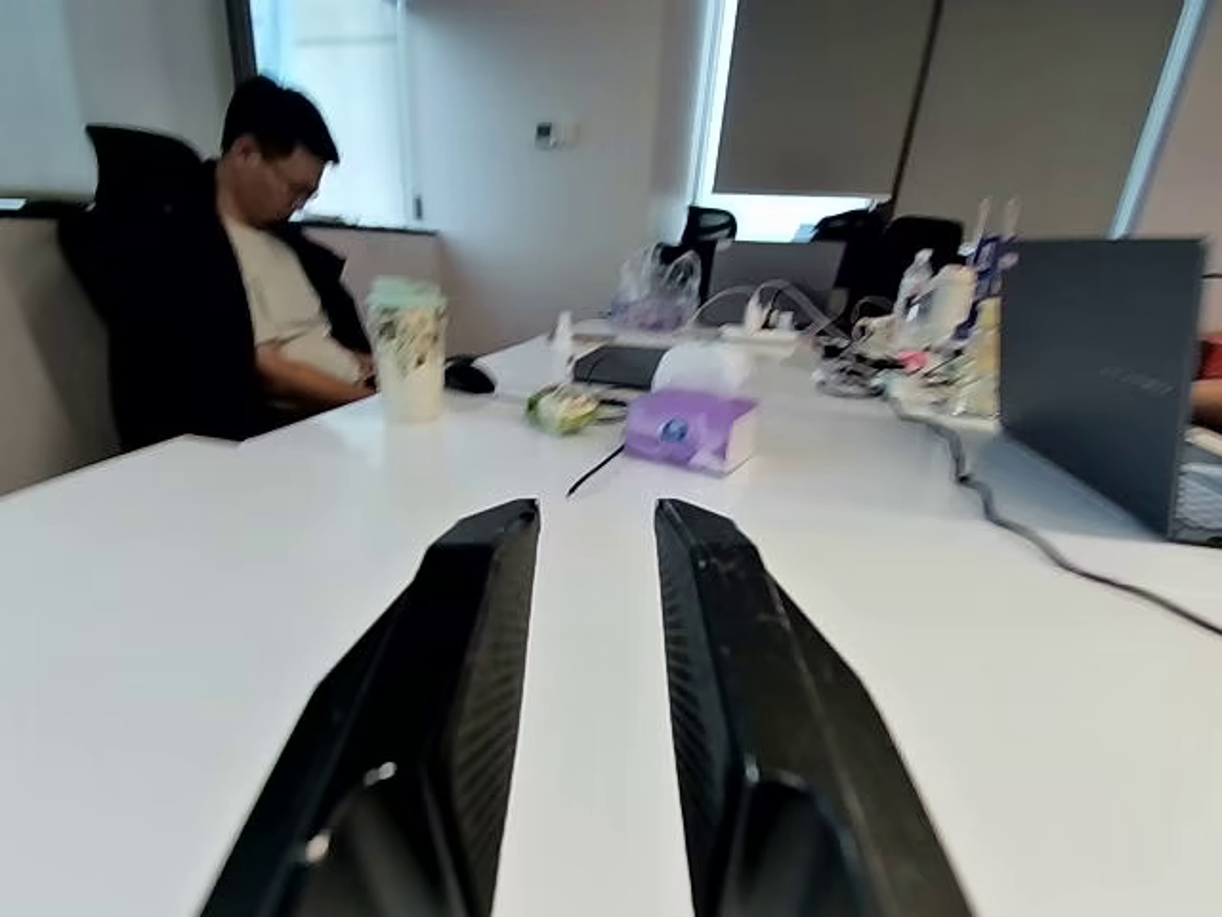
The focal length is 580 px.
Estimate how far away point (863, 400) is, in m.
0.903
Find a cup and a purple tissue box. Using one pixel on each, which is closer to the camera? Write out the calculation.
Cup: pixel (405, 348), depth: about 64.7 cm
Purple tissue box: pixel (694, 426), depth: about 57.4 cm
Depths: 57.4 < 64.7
Closer: purple tissue box
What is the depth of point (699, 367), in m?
0.649
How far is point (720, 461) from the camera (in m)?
0.570
